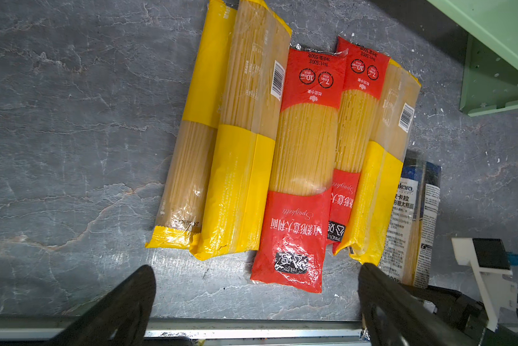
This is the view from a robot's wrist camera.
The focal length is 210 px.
Input: Determine whether the red pack at [289, 257] is wider than 1 in.
[A] No
[B] Yes
Output: B
Input: Estimate the distance from the camera to the long yellow plastic spaghetti bag at [180, 214].
[A] 8 in
[B] 4 in
[C] 6 in
Output: A
